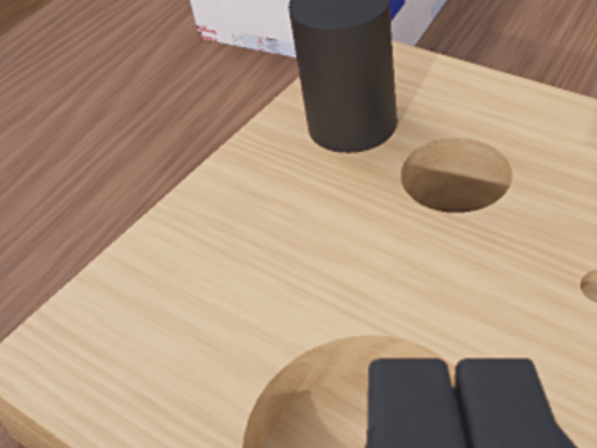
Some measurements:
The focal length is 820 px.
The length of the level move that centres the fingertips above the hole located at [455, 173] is 12.3 centimeters.
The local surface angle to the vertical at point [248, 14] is 0 deg.
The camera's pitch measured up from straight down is 45 deg.
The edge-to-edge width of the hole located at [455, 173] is 3.2 centimeters.
